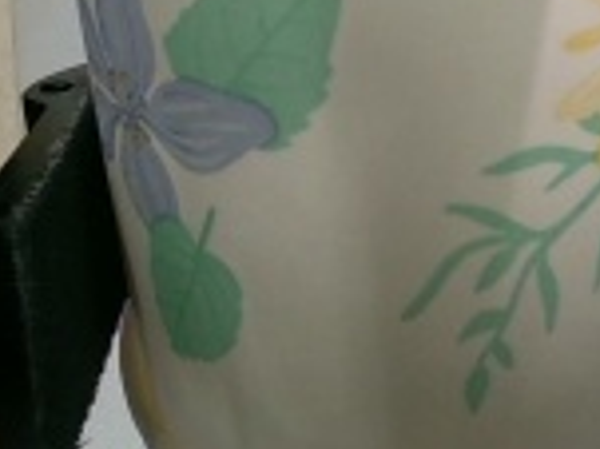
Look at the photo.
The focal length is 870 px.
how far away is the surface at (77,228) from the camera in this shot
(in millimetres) ~75 mm
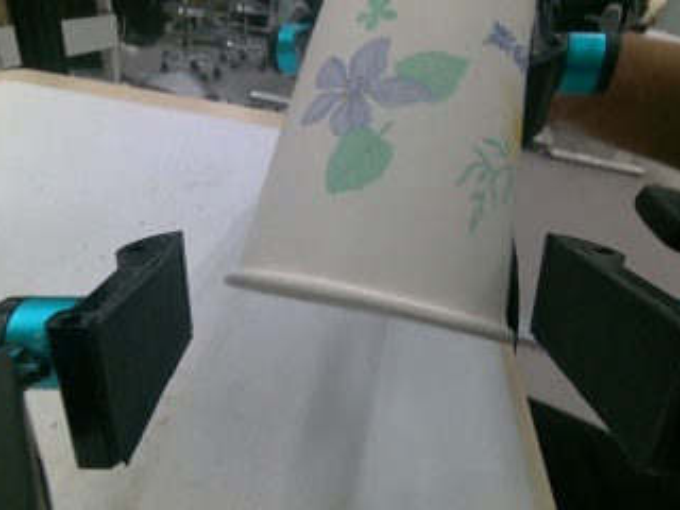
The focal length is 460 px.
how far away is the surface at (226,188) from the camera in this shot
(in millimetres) ~354 mm
